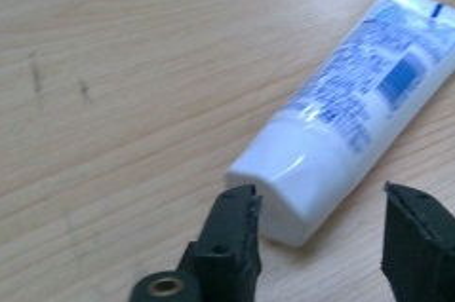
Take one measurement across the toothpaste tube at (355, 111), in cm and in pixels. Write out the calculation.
Real span ≈ 3.9 cm
Edges: (314, 74), (390, 142)
Apparent span = √((390 - 314)² + (142 - 74)²) = 102 px
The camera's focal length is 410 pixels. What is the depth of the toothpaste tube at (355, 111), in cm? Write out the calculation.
Distance = focal length × real span / apparent span = 410 × 3.9 / 102 = 15.7 cm
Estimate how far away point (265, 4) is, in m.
0.229
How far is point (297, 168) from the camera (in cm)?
13.2
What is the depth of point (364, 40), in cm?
17.2
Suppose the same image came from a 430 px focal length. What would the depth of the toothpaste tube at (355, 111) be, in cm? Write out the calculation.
Distance = focal length × real span / apparent span = 430 × 3.9 / 102 = 16.4 cm
